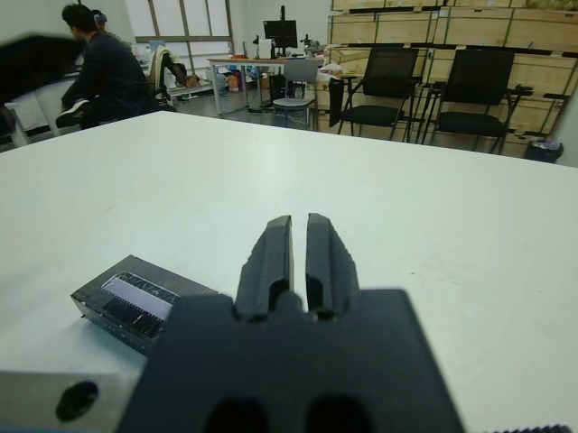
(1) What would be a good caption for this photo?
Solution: A robot gripper over a white table with a dark rectangular object on it, in a workshop-like room.
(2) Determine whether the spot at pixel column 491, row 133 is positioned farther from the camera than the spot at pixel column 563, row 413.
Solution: Yes
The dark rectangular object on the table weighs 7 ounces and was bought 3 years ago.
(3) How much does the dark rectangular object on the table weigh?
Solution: It weighs 7 ounces.
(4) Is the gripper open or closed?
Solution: Nearly closed, with a narrow gap
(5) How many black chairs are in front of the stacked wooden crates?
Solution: Two
